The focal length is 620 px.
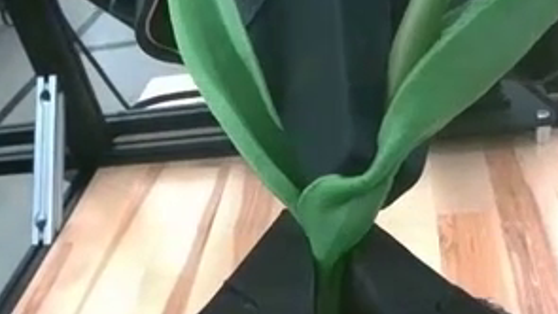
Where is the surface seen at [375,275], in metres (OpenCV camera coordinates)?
(0.012, 0.015, 0.079)

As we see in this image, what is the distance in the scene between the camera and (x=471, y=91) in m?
0.087

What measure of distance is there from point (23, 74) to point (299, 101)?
320.6 cm

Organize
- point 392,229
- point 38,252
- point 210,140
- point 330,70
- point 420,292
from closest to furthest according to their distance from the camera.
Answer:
point 420,292 < point 330,70 < point 392,229 < point 38,252 < point 210,140

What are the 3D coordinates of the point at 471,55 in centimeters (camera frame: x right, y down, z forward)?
(2.7, -1.4, 8.5)

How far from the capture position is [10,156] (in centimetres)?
63.4

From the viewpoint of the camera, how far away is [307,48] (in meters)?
0.101

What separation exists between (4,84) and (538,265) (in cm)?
298.9

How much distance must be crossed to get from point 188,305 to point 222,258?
49mm

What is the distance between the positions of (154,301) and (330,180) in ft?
1.272

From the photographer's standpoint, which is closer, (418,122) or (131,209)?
(418,122)

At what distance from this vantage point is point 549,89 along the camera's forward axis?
0.538 meters

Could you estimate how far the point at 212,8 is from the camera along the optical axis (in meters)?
0.096

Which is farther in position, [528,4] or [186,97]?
[186,97]

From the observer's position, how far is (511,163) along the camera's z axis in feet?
1.630

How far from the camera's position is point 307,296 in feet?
0.240

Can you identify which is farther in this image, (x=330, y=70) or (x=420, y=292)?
(x=330, y=70)

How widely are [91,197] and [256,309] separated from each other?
1.748 feet

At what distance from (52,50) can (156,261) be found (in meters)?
0.215

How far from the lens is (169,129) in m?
0.617

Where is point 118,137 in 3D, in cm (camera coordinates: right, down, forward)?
(-16.5, -2.1, 62.2)

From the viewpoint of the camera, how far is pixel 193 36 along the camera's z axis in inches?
3.79

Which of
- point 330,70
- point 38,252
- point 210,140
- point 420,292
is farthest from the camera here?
point 210,140
